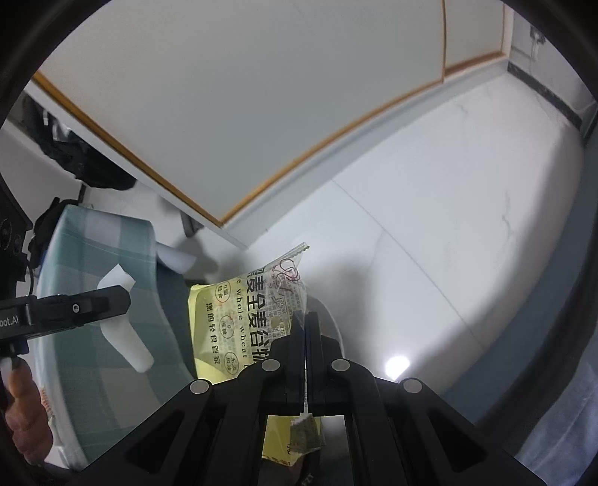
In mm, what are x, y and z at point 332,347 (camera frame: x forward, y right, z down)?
(94, 11, 38)

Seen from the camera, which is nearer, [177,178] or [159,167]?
[159,167]

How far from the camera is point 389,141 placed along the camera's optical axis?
573 millimetres

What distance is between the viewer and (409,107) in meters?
0.506

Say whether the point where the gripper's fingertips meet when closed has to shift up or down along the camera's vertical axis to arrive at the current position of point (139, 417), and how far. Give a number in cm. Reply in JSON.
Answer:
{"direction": "down", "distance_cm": 14.7}

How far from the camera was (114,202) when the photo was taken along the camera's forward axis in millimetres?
1027

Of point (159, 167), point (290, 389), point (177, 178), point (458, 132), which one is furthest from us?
point (458, 132)

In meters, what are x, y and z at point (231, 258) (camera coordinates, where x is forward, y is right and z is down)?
(0.609, -0.202, -0.004)

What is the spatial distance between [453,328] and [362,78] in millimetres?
563

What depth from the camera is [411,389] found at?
2.42 inches

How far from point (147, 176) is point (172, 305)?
248mm

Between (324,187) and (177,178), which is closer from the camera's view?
(177,178)

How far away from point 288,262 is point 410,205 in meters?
0.473

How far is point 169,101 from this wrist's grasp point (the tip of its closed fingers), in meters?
0.337

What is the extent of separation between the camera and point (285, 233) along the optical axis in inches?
22.91

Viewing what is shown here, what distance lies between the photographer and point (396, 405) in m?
0.062

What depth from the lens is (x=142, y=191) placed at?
0.913 m

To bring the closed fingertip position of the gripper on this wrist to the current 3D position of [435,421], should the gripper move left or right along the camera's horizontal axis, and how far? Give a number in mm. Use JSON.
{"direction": "right", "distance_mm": 39}

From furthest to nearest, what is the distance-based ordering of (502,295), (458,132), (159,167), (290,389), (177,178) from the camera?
(458,132)
(502,295)
(177,178)
(159,167)
(290,389)

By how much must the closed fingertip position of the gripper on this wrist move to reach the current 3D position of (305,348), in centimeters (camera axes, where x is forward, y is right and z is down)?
(-3.4, -0.1, 0.2)

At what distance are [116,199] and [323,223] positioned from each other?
4.352 feet

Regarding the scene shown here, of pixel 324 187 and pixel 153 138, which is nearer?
pixel 153 138

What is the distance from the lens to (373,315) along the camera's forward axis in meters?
0.460

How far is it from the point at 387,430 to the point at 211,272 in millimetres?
641

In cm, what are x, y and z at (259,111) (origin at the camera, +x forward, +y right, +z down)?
(32.9, -7.8, -25.4)

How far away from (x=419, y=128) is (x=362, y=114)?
23.9 centimetres

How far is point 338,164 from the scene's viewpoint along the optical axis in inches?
22.16
